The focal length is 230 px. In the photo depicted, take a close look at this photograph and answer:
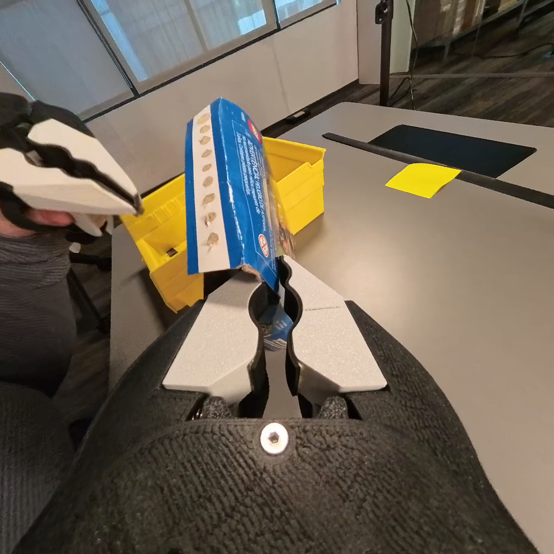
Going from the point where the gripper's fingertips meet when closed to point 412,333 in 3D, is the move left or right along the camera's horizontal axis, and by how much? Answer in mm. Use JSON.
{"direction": "right", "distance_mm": 138}

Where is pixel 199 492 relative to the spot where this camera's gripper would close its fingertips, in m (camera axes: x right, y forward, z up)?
(-0.014, -0.111, -0.053)

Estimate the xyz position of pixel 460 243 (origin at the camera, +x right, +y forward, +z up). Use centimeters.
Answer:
(22.4, 28.5, 4.1)

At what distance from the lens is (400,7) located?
7.847ft

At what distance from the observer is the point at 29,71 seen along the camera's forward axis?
1776mm

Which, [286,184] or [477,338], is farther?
[286,184]

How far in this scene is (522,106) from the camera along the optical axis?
1.61m

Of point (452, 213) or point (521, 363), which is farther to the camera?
point (452, 213)

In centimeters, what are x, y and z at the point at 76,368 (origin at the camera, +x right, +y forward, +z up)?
(-112.3, 129.9, -51.2)

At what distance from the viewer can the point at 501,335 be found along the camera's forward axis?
21.3 cm

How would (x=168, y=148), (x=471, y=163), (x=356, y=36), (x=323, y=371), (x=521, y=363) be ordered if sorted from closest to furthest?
(x=323, y=371) < (x=521, y=363) < (x=471, y=163) < (x=168, y=148) < (x=356, y=36)

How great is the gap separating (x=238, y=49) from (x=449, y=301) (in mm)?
3024

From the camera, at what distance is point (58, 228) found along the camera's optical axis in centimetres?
17.8

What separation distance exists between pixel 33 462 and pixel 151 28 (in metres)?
2.98

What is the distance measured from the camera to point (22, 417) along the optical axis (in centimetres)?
21.5

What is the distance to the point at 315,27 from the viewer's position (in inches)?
94.98

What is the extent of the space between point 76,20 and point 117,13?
295 mm

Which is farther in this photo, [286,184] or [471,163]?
[471,163]

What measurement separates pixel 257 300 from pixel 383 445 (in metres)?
0.07

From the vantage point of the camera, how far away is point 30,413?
22.4cm

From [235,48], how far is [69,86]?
1.51 metres

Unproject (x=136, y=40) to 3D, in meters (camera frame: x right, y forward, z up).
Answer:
(-1.180, 1.950, 1.982)

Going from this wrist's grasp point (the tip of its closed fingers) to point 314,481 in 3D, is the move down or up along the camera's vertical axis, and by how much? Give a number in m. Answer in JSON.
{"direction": "down", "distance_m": 0.052}

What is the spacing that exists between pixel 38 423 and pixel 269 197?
302 mm

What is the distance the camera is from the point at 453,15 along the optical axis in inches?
93.91

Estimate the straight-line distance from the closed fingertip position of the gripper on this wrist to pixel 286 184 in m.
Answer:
0.19

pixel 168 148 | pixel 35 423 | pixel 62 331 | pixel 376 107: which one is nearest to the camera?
pixel 35 423
